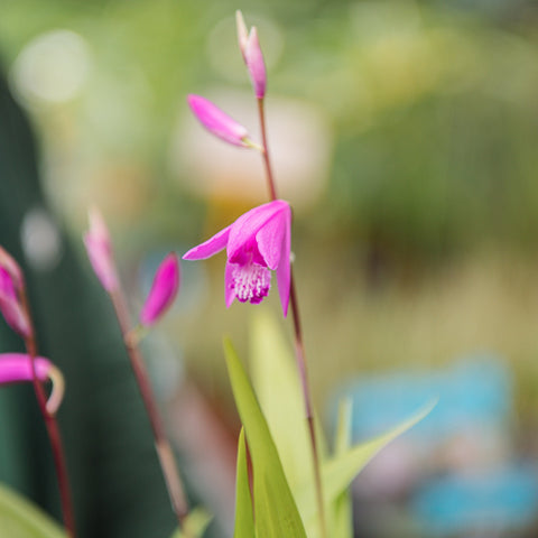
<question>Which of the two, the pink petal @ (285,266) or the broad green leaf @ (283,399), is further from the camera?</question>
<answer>The broad green leaf.</answer>
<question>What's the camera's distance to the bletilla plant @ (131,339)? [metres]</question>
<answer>Approx. 0.331 metres.</answer>
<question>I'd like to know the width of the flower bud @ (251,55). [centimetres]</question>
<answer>Approx. 0.5 centimetres.</answer>
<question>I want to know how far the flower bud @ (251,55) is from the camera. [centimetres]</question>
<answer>Approx. 30.8 centimetres.</answer>
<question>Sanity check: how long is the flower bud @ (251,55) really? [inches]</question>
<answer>Approx. 1.0 inches.</answer>
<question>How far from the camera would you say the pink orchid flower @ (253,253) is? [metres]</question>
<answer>Approx. 0.313 metres.</answer>
